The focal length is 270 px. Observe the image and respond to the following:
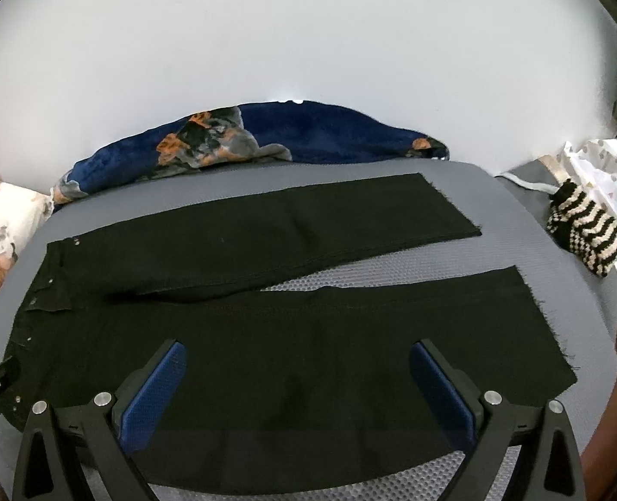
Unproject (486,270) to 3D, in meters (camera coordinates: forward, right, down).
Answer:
(0.306, 0.245, 0.024)

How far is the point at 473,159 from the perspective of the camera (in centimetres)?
64.2

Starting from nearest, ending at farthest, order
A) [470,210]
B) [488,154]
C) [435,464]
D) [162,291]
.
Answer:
[435,464] → [162,291] → [470,210] → [488,154]

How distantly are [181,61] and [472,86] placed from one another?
0.717m

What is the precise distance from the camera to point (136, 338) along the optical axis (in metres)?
0.235

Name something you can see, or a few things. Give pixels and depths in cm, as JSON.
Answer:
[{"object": "grey mattress", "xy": [386, 269], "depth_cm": 31.3}, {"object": "black pants", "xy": [256, 338], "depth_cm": 24.3}, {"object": "navy floral blanket", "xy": [321, 136], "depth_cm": 49.8}]

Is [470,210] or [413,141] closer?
[470,210]

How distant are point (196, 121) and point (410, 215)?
455 millimetres

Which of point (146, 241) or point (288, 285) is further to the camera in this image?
point (146, 241)

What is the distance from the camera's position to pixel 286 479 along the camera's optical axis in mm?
146

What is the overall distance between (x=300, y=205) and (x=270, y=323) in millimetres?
210

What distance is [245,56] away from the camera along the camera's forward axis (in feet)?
1.504

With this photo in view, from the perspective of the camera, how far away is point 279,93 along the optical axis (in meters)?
0.520

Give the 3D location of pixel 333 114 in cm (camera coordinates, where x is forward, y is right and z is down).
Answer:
(51.3, 5.5, -29.1)

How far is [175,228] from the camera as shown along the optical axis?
0.377 metres

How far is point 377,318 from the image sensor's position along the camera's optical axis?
25.8cm

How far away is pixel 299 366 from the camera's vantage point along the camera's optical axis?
0.222 meters

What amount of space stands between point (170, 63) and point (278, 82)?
26.3 centimetres
